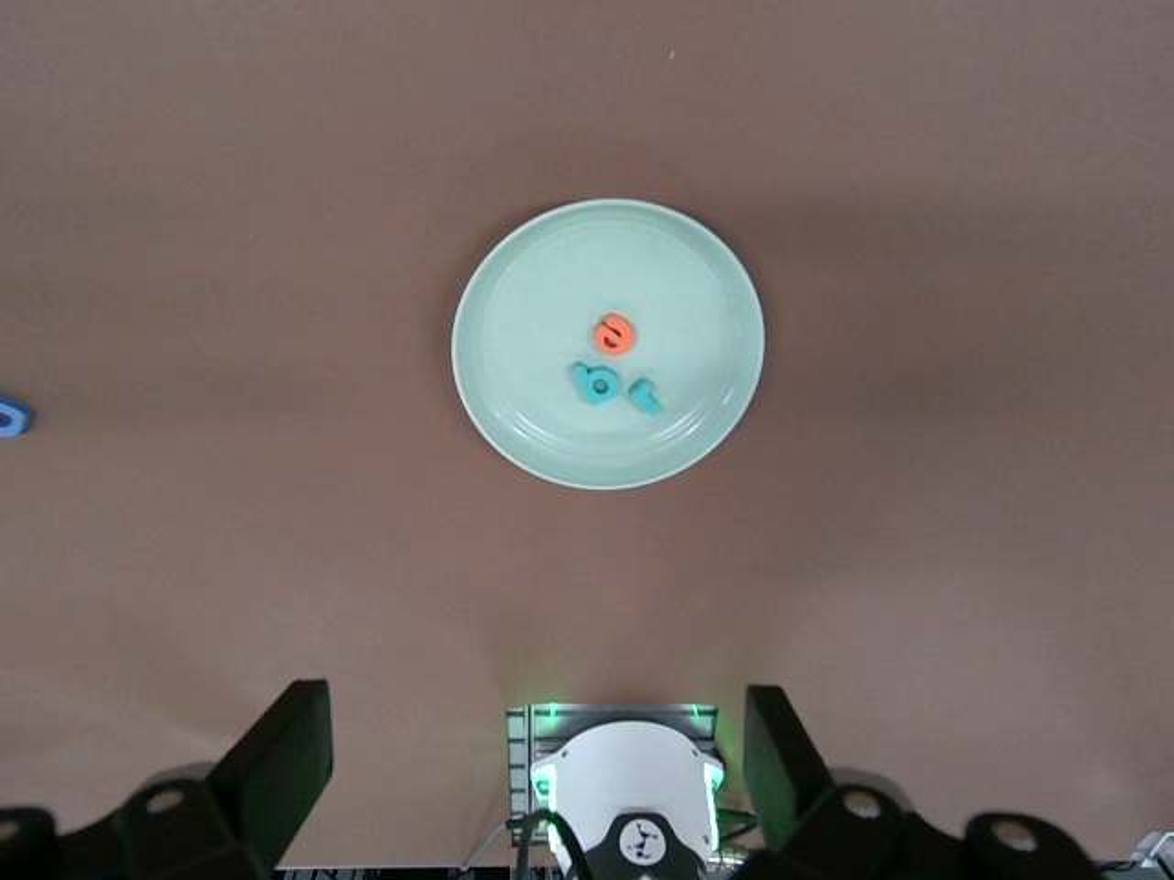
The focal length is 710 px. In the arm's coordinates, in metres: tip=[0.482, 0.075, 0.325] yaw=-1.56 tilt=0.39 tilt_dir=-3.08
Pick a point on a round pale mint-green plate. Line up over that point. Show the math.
Round pale mint-green plate: pixel (589, 261)
Going straight down, the gripper lands at: (556, 290)
Offset right in the picture ≈ 0.022 m
Offset up in the picture ≈ 0.018 m
Picture right, in the arm's axes = (cos(yaw), sin(yaw)) = (cos(-1.56), sin(-1.56)) = (0.011, -1.000)
Picture up, in the arm's axes = (-sin(yaw), cos(yaw)) = (1.000, 0.011)
Move = offset right · picture right + offset up · picture up = 0.022 · (0.011, -1.000) + 0.018 · (1.000, 0.011) = (0.018, -0.022) m
Target = tip + move = (0.482, 0.075) + (0.018, -0.022) = (0.500, 0.053) m
Length of the move = √(0.018² + (-0.022)²) = 0.028 m
Lined up before the move (within 0.02 m)? 0.028 ≥ 0.02, so no
